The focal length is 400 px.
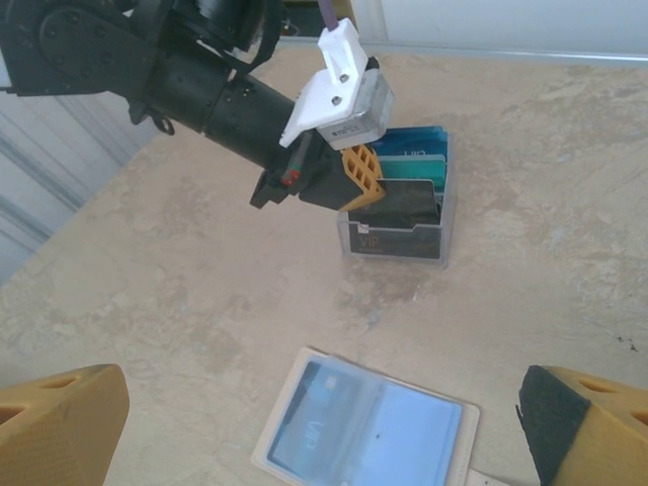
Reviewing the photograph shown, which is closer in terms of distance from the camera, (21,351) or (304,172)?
(304,172)

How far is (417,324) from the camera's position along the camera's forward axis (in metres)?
0.358

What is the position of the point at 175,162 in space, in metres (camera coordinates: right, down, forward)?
(-0.235, -0.126, 0.641)

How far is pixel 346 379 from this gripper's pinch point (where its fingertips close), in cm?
26.2

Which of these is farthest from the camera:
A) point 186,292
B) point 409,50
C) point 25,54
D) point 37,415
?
point 409,50

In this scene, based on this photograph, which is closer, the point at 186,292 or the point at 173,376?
the point at 173,376

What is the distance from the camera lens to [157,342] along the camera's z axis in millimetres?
440

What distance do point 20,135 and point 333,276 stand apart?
0.557 meters

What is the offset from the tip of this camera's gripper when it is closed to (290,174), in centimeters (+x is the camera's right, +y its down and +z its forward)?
(-2.3, -8.0, 18.3)

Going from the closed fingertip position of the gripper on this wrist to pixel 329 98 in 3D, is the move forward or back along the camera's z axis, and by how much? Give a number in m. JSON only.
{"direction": "forward", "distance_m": 0.156}

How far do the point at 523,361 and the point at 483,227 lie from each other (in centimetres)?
13.6

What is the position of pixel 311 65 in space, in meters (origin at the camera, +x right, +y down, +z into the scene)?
(-0.018, -0.302, 0.685)

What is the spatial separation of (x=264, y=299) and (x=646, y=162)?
0.400m

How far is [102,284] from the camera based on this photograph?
20.69 inches

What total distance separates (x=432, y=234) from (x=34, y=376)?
19.07 inches

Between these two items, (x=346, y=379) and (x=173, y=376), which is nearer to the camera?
(x=346, y=379)

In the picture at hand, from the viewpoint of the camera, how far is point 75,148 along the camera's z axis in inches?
26.72

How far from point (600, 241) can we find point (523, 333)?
11.3cm

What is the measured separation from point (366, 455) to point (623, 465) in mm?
274

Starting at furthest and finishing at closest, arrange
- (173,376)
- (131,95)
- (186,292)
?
(186,292), (173,376), (131,95)

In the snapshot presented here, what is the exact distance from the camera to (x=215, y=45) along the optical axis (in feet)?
0.852

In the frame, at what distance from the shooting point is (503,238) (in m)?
0.380

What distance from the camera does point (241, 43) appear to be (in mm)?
262

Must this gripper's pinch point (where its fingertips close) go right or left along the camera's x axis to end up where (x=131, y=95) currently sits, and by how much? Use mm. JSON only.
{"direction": "left", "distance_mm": 118}

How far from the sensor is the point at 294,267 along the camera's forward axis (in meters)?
0.440

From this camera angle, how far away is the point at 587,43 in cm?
54.7

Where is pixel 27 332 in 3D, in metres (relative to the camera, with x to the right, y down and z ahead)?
(-0.385, 0.121, 0.517)
